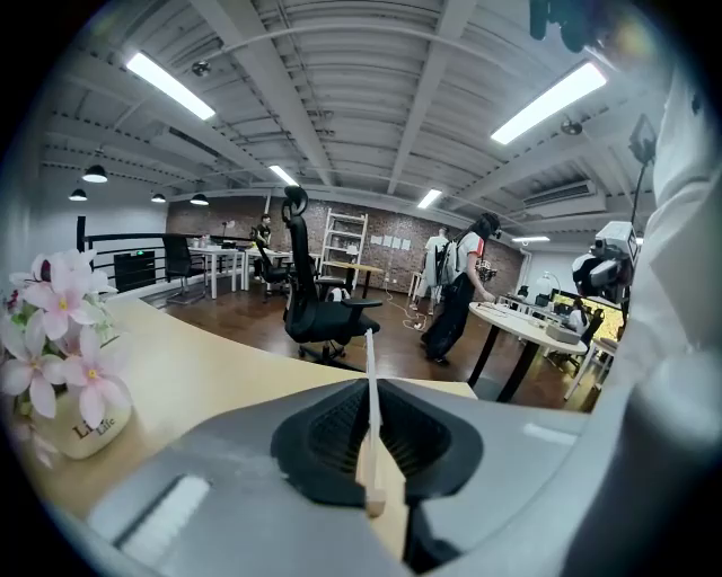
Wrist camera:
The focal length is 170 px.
The z-distance from the camera to the point at (334, 238) is 411 cm.
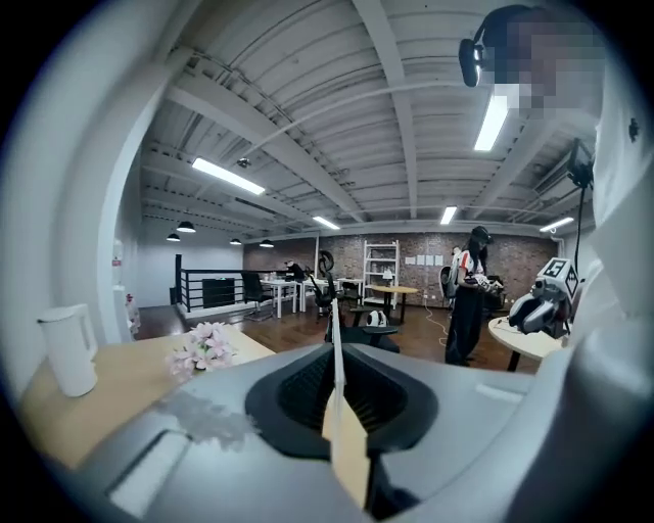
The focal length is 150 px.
The z-distance from the camera to the point at (383, 217) is 435 cm.
